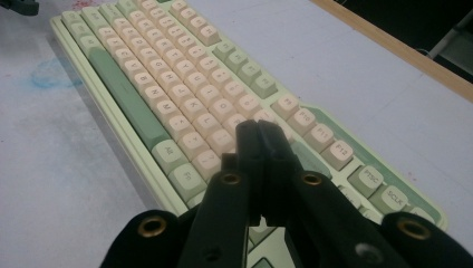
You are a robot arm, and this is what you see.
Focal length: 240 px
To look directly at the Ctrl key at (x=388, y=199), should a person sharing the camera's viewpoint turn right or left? Right.
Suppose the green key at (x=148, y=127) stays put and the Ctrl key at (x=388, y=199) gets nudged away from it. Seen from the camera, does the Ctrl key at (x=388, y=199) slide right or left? Right.
